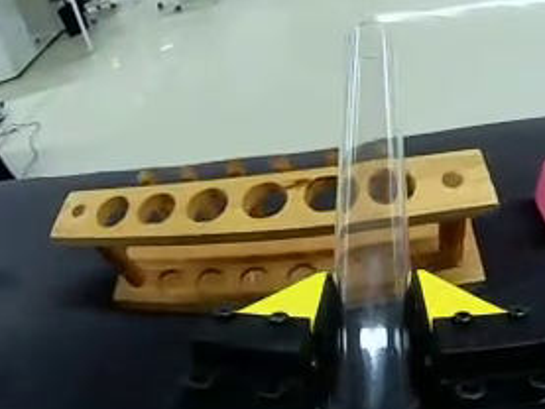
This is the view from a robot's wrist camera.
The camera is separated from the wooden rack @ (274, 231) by 18.6 cm.
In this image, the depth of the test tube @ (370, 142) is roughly 13.8 cm.
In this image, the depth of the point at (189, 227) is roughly 19.8 cm.
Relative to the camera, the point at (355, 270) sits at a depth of 11.3 cm.
